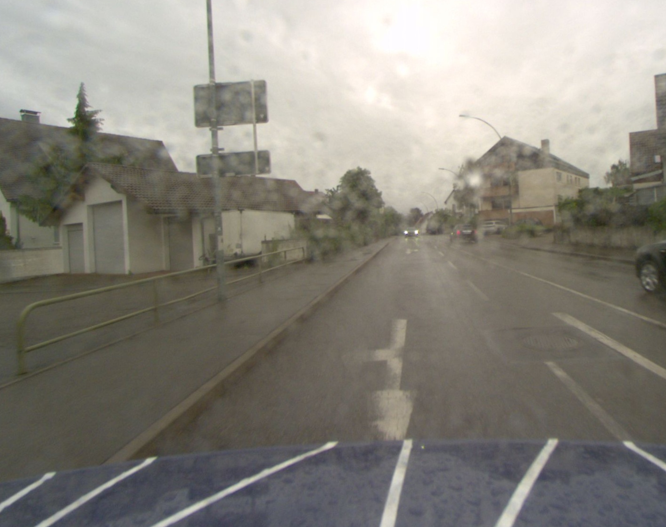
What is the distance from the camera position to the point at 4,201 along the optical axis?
2886 cm

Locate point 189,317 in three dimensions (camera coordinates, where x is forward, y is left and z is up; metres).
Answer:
(9.03, 2.62, -1.00)

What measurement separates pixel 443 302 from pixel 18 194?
2872 cm

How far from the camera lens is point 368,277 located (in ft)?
45.8

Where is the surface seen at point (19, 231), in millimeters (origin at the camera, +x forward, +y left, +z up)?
(28577, 17599, 2028)

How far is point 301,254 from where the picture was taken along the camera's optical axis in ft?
63.3

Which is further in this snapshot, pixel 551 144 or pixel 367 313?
pixel 551 144

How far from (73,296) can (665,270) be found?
16691mm

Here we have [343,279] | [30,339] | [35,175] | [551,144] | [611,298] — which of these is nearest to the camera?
[611,298]

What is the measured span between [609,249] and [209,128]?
1664 centimetres

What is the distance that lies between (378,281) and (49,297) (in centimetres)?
1120

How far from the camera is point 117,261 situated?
21930 millimetres

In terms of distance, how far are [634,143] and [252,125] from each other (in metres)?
38.0

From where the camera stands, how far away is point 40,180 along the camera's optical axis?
88.6ft

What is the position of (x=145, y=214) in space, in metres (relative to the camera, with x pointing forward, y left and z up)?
(21.09, 8.12, 2.31)

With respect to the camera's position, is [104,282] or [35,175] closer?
[104,282]

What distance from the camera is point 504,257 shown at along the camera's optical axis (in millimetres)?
17013

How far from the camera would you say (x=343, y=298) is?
10106 millimetres

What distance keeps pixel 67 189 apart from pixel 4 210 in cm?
915

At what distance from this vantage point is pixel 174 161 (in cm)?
3836

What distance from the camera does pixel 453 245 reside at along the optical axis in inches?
1029

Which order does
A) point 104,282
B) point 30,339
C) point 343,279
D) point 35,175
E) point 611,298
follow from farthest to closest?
point 35,175 > point 104,282 > point 343,279 > point 30,339 > point 611,298
